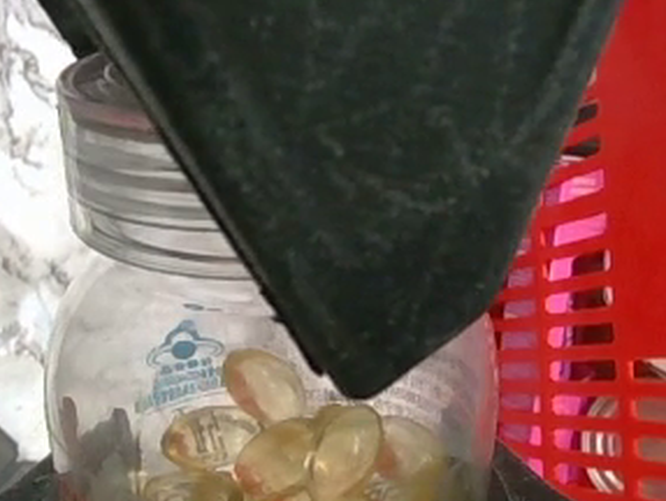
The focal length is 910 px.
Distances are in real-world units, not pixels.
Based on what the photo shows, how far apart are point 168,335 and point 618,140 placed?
1.029 ft

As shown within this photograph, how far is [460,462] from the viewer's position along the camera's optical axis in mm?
93

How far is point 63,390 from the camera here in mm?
94

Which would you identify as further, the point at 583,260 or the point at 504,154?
the point at 583,260

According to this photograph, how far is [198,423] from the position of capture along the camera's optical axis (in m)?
0.084

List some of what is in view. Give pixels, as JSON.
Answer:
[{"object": "clear plastic bottle", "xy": [168, 360]}]

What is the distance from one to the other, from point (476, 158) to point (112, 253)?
0.045 m

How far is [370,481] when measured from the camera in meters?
0.085

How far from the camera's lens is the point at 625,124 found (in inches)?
14.27

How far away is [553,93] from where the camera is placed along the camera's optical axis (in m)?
0.055

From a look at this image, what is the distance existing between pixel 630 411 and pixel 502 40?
323 millimetres

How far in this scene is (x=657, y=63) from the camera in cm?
34.9

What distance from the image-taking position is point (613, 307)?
360mm

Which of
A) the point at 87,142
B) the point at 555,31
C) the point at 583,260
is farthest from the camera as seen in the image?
the point at 583,260

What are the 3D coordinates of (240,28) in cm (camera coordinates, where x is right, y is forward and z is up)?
(-0.5, 4.6, 1.1)

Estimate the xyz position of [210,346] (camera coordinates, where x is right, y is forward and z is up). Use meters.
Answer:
(-0.011, 0.083, -0.009)

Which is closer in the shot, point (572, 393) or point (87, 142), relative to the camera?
point (87, 142)

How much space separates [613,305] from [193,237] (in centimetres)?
30.6
